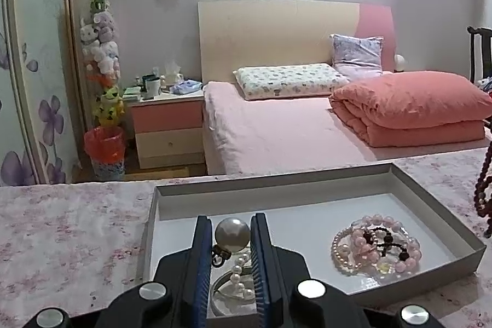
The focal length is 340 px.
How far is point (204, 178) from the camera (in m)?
0.485
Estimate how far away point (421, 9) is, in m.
2.368
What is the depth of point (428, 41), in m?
2.470
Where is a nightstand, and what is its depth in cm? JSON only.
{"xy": [166, 122], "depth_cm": 205.1}
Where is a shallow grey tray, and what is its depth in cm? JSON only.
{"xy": [306, 208], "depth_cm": 40.7}
